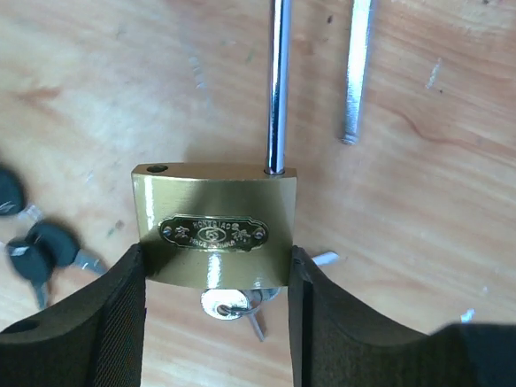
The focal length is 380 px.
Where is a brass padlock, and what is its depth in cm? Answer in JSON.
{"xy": [215, 225], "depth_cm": 13.2}
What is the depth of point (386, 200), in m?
0.16
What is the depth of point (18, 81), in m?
0.16
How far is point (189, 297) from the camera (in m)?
0.19
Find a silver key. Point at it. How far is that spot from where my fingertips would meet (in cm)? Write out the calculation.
Where the fingertips would meet: pixel (223, 257), depth ≈ 14.9 cm
Silver key: pixel (226, 303), depth ≈ 16.7 cm
Ahead = object depth - fingertip depth = 16.7 - 14.9 = 1.8 cm
Right of the fingertips ≈ 0.0 cm
Down from the fingertips ≈ 2.3 cm
Total distance = sqrt(ahead^2 + right^2 + down^2) = sqrt(1.8^2 + 0.0^2 + 2.3^2) = 2.9 cm
